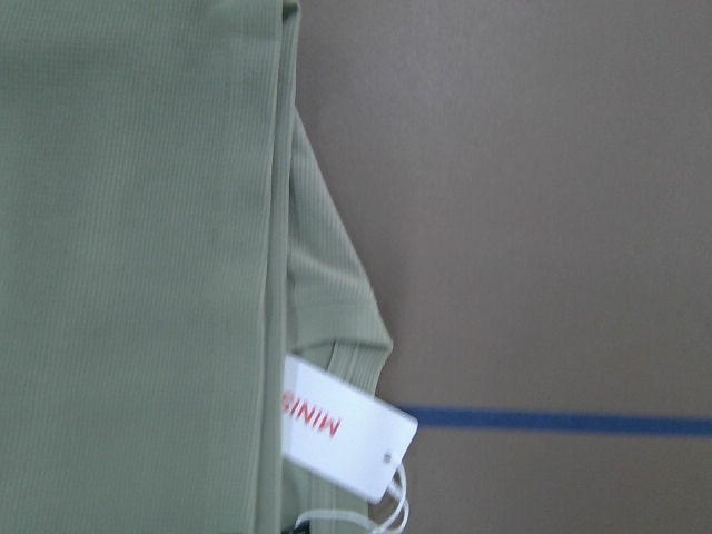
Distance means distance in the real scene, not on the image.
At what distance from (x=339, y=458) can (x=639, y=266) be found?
6.93 inches

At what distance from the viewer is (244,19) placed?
0.782 ft

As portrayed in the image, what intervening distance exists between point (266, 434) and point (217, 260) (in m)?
0.079

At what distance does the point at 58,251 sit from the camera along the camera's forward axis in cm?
22.0

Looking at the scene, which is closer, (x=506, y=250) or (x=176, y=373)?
(x=176, y=373)

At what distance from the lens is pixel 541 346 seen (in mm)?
249

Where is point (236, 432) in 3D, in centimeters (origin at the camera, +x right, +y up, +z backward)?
(-5.2, -7.2, -22.3)

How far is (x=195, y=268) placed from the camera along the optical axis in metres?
0.226

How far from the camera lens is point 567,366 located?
25.1 cm

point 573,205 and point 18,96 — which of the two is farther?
point 573,205

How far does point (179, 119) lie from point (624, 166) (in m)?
0.220

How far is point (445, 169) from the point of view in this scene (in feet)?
0.818

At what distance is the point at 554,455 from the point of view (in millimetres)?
246

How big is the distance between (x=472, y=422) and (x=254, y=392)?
101 millimetres

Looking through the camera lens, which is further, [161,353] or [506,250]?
[506,250]

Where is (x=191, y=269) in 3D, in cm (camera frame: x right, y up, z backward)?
(-7.3, -0.2, -22.6)

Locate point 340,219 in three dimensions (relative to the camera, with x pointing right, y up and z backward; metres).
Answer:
(-0.008, 0.021, -0.239)

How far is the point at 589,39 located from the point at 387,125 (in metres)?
0.118

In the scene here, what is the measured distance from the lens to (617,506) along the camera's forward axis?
0.816ft

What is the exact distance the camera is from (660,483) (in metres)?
0.253

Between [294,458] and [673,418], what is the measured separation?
0.619 ft
